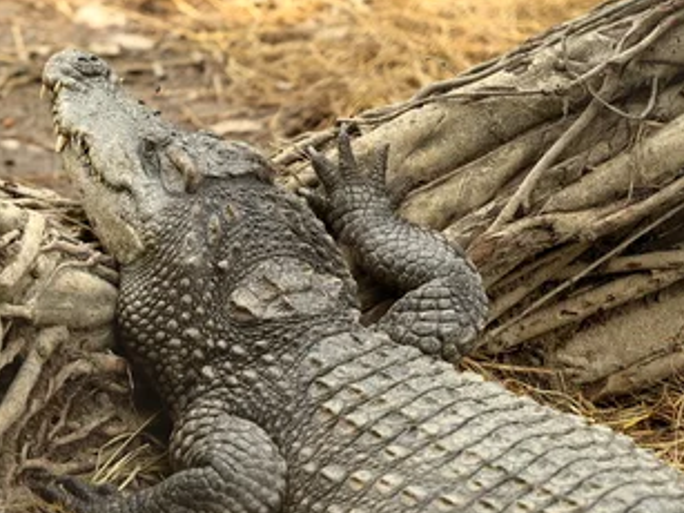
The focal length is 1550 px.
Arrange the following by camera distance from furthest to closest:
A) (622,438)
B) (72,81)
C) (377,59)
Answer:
(377,59) > (72,81) > (622,438)

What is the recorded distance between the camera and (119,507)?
3581 mm

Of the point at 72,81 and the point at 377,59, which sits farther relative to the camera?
the point at 377,59

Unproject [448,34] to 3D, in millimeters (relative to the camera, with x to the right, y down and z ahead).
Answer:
(447, -925, 6471)

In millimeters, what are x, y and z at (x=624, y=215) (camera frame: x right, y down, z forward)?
(755, -110, 4126)

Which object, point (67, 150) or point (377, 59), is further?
point (377, 59)

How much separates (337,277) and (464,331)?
1.15ft

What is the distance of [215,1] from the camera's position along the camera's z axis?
6916mm

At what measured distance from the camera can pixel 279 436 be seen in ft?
11.7

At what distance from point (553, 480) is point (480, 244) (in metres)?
1.00

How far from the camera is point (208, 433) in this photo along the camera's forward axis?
359cm

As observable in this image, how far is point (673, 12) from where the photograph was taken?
4084mm

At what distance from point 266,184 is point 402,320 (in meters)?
0.49

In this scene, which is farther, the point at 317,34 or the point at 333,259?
the point at 317,34

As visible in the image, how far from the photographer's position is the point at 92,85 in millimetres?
4179

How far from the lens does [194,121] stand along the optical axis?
5.92m

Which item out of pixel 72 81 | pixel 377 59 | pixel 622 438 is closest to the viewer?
pixel 622 438

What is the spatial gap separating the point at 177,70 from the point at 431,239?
256 centimetres

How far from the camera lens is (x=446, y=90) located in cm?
433

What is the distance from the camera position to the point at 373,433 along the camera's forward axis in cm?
348

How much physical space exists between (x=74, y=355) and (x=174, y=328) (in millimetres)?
262

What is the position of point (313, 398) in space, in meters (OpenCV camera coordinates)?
(-0.07, 0.33, 3.59)

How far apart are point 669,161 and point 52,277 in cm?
166
